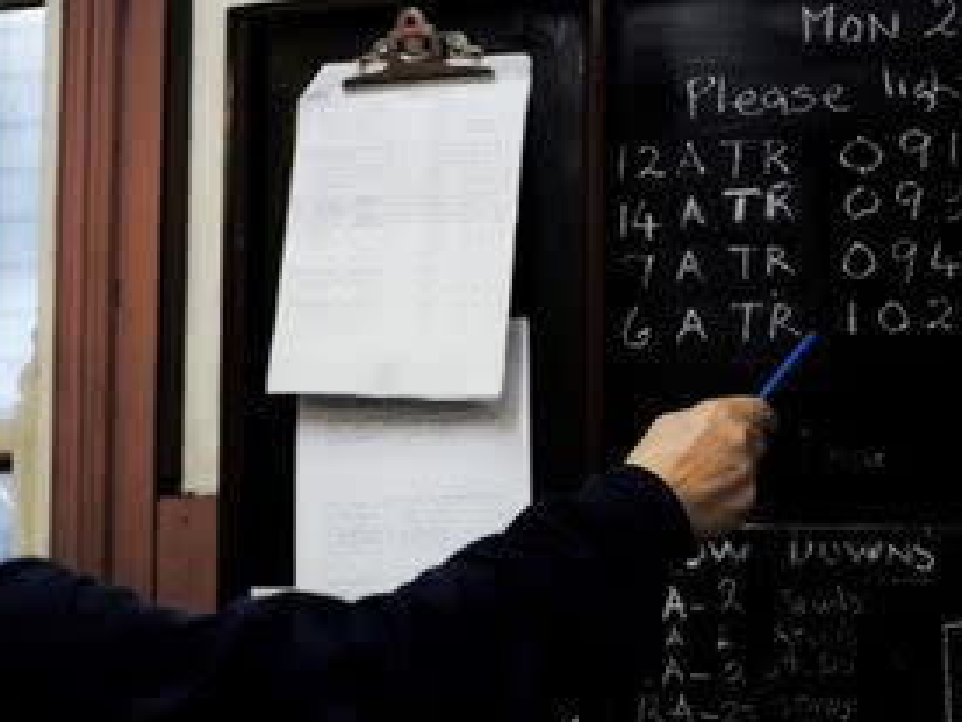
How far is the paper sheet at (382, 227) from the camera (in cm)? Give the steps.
Edge pixels: (489, 55), (459, 401)
Physical size ≈ 38.7 cm
Size in pixels = √((489 − 459)² + (401 − 55)²) = 347 px
Focal length ≈ 1380 px
Depth = focal length × physical size / size in pixels = 1380 × 38.7 / 347 = 153.9 cm
